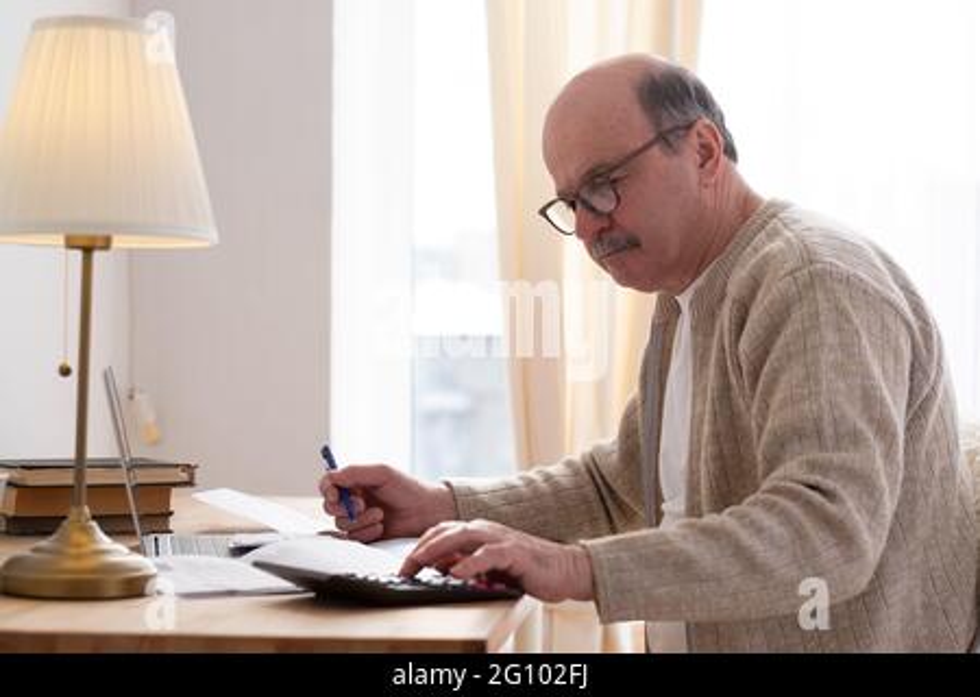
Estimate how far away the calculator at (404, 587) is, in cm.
261.5
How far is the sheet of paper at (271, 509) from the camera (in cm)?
338.2
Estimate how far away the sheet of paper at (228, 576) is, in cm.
278.8
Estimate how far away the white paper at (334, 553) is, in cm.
280.0
